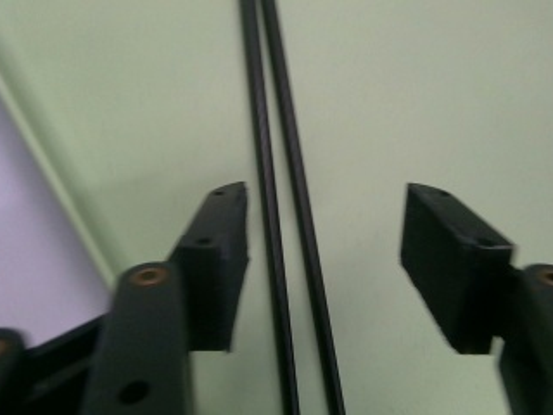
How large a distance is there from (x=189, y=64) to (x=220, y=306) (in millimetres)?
90

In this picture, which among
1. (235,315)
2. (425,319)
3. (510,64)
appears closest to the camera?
(235,315)

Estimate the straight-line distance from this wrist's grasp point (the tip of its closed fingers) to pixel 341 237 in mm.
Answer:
30

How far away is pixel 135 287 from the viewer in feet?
0.223

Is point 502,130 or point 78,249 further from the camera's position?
point 502,130

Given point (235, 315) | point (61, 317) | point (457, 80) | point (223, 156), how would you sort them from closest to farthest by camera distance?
point (235, 315)
point (61, 317)
point (223, 156)
point (457, 80)

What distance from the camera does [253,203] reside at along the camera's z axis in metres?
0.128

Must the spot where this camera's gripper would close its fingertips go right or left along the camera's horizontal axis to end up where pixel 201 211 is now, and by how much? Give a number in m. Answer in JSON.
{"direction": "left", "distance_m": 0.031}

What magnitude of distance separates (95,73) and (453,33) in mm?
178

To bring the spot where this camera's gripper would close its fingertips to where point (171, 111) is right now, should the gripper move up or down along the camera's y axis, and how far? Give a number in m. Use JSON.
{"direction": "up", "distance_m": 0.038}

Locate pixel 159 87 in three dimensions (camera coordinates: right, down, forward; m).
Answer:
(-0.038, -0.039, 0.123)

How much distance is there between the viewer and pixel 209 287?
7.3cm

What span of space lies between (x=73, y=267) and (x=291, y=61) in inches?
4.19

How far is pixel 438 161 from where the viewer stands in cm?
17.0

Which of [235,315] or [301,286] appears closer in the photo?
[235,315]

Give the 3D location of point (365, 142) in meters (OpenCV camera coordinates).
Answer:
(0.037, -0.027, 0.155)

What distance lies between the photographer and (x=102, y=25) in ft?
0.392

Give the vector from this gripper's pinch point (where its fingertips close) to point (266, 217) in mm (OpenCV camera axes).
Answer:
(-17, -3, 16)

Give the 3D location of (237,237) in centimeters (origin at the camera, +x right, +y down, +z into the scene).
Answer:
(-0.8, 0.7, 8.3)

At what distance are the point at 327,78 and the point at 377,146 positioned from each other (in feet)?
0.115

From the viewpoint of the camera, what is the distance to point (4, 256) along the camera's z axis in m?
0.103

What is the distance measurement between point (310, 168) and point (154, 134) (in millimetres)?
56

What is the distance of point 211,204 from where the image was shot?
0.091 m

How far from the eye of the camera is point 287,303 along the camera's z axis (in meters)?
0.124

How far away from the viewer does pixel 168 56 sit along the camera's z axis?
0.416 feet

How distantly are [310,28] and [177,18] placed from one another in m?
0.055

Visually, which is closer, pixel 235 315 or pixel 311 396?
pixel 235 315
